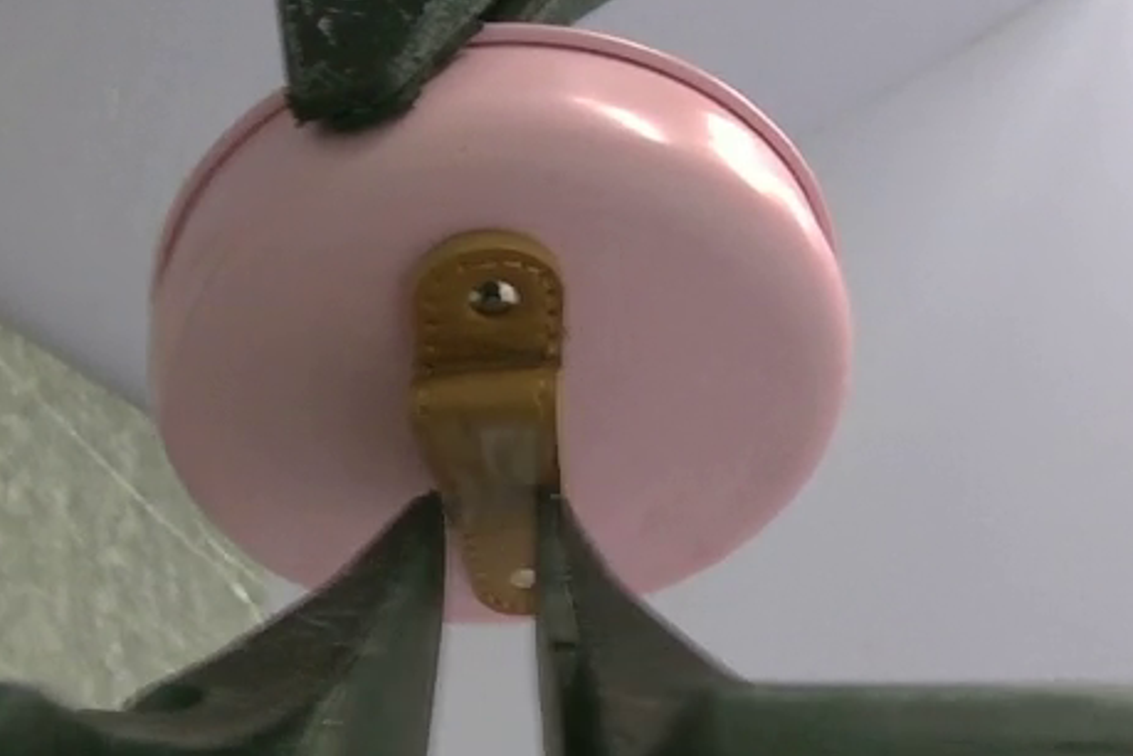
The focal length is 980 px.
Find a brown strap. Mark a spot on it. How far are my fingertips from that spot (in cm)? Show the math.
Where the fingertips would meet: pixel (484, 520), depth ≈ 14.9 cm
Brown strap: pixel (487, 287), depth ≈ 12.2 cm
Forward = object depth − fingertip depth = 12.2 − 14.9 = -2.7 cm
Right of the fingertips ≈ 0.1 cm
Down from the fingertips ≈ -3.3 cm
Total distance = √(forward² + right² + down²) = √((-2.7)² + 0.1² + (-3.3)²) = 4.3 cm
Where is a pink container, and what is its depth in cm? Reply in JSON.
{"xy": [675, 206], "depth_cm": 12.1}
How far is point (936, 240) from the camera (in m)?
0.73
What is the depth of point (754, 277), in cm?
12.8
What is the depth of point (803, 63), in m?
0.77
